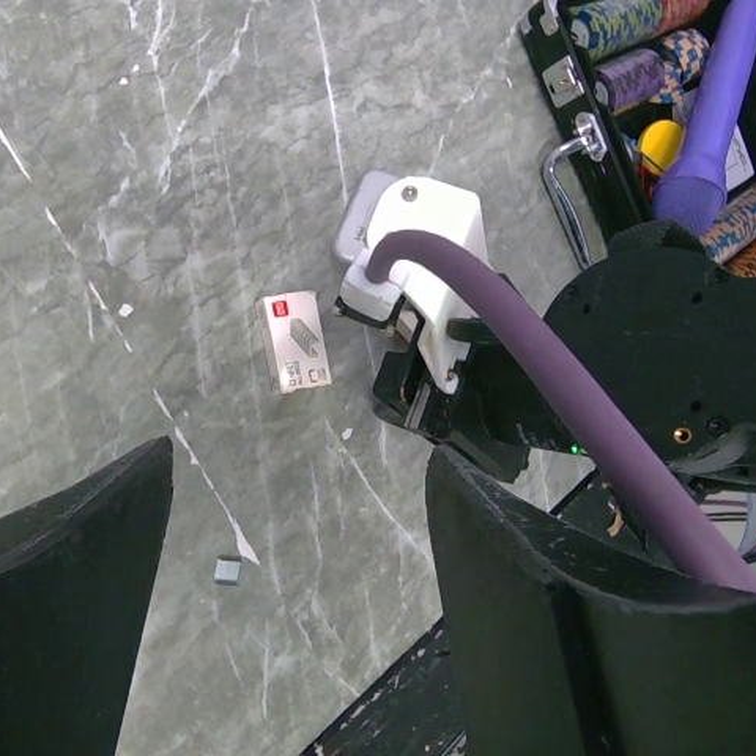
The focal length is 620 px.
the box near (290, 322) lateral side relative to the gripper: left
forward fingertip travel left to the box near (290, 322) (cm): 15.7
